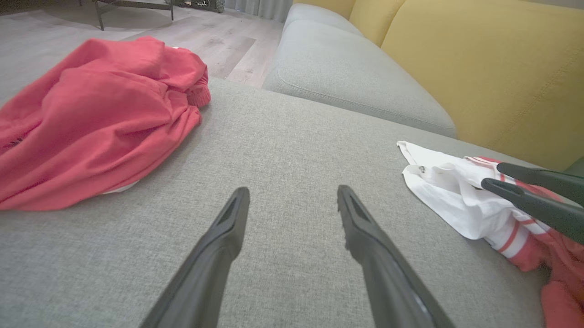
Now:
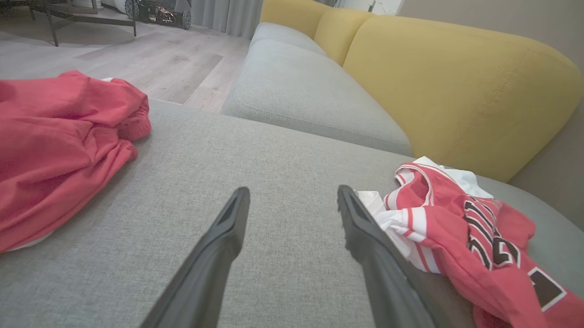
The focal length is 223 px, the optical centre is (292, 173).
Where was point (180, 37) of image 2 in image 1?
[215, 20]
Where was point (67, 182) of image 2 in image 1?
[153, 135]
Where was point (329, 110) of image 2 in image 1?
[371, 89]
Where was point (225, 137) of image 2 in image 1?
[277, 110]
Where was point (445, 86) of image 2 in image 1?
[500, 66]
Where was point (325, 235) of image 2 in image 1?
[382, 203]
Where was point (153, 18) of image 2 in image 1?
[188, 2]
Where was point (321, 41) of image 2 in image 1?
[357, 22]
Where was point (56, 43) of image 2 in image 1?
[102, 27]
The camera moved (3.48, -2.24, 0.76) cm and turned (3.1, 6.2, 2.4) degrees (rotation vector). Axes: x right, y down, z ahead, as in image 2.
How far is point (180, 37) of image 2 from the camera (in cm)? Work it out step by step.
Match in image 1: (215, 20)
Lens distortion: small
With the camera's turn undone = (215, 20) rotated by (-3.1, -6.2, -2.4) degrees = (184, 35)
Disparity in x = 184 - 180 = 4 px, too small to triangulate
Depth ≈ 226.9 cm
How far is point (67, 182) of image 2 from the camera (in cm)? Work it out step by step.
Match in image 1: (153, 135)
Lens distortion: too large to triangulate
Depth ≈ 15.7 cm
